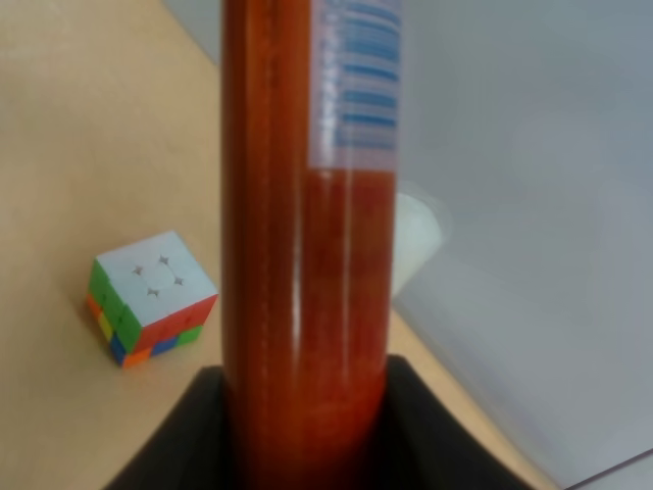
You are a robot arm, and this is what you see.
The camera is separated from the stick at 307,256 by 9.0 centimetres.
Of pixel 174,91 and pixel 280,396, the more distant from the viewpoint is pixel 174,91.
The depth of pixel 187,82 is 60.3 centimetres.
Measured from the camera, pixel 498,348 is 50.1 centimetres away.
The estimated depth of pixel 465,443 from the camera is 8.4 centimetres.
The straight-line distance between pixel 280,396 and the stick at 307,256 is 2.2 centimetres.
